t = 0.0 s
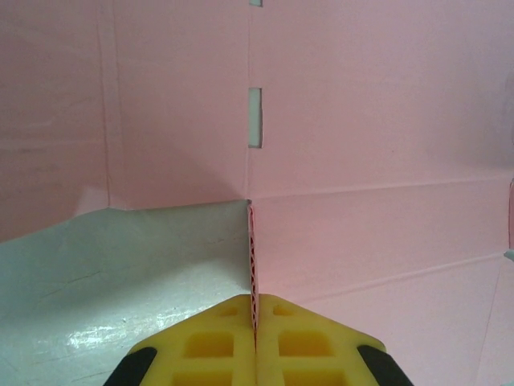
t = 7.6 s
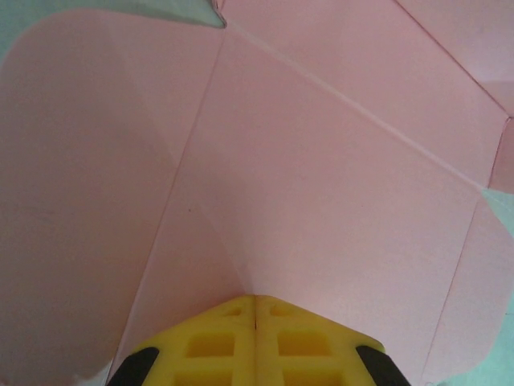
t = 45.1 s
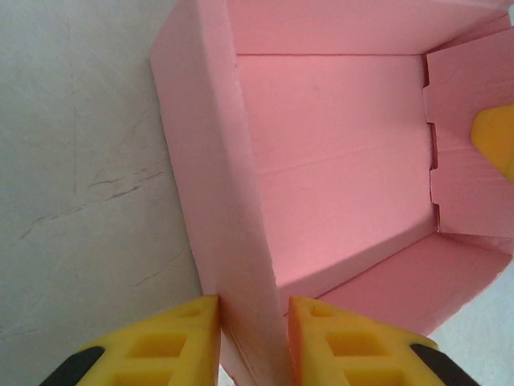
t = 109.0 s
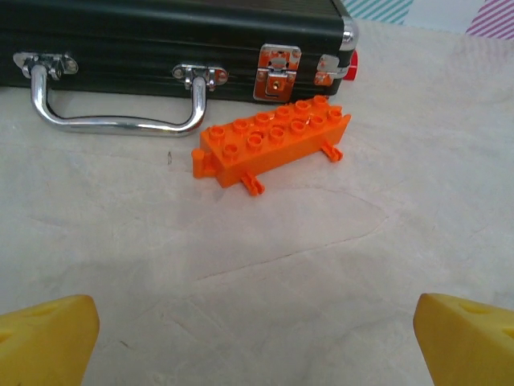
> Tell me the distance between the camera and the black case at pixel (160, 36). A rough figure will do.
It's 19 centimetres away.
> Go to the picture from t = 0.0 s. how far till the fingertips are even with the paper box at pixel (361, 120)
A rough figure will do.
About 6 centimetres.
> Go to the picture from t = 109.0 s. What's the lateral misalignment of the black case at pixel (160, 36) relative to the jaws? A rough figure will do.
Approximately 6 centimetres left.
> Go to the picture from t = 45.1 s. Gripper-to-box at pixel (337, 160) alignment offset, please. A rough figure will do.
Jog 4 centimetres right and 3 centimetres up.
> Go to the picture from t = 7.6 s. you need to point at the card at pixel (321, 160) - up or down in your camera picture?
Shift up.
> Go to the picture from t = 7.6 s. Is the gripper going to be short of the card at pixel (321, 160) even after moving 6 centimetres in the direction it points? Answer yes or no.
No
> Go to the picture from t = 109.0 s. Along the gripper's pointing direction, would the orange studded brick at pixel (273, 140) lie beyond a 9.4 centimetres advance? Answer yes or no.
Yes
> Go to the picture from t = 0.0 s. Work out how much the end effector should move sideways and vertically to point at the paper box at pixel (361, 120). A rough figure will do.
Move 4 centimetres right and 4 centimetres up.
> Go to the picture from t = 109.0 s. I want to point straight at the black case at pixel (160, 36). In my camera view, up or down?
Up, in its own frame.
